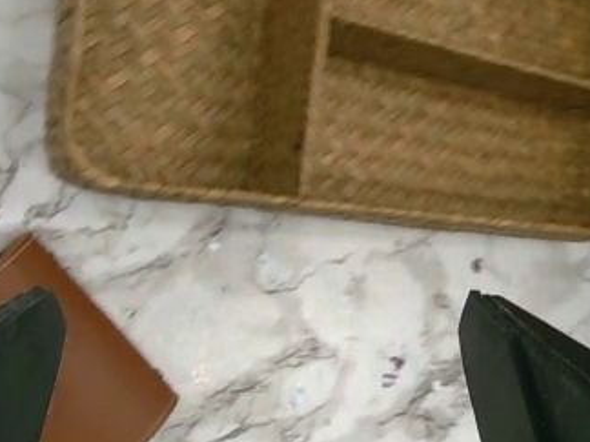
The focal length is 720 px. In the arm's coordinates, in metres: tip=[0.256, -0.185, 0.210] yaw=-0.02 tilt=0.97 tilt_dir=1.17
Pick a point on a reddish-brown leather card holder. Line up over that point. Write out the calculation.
Reddish-brown leather card holder: at (113, 401)
Where the gripper would land: (70, 262)
Error right in the image ≈ 0.014 m
Error up in the image ≈ -0.059 m
Image right, in the arm's axes = (cos(yaw), sin(yaw)) = (cos(-0.02), sin(-0.02)) = (1.000, -0.020)
Image up, in the arm's axes = (-sin(yaw), cos(yaw)) = (0.020, 1.000)
Move = error right × image right + error up × image up = 0.014 × (1.000, -0.020) + (-0.059) × (0.020, 1.000) = (0.013, -0.059) m
Goal = tip + move = (0.256, -0.185) + (0.013, -0.059) = (0.269, -0.244) m
Distance to move = √(0.013² + (-0.059)²) = 0.060 m
Lined up already (within 0.02 m)? 0.060 ≥ 0.02, so no
